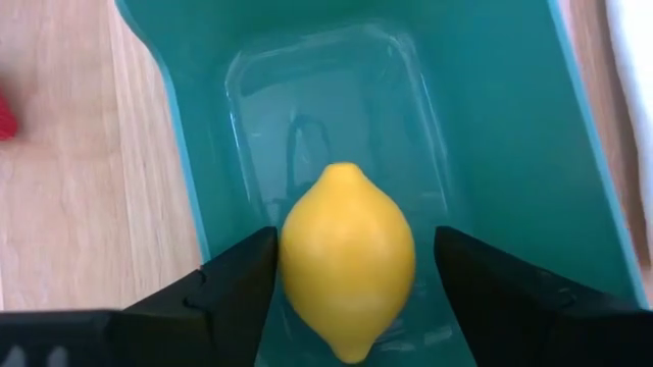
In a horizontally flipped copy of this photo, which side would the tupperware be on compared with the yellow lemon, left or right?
Left.
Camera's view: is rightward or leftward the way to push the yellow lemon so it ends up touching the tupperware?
Rightward.
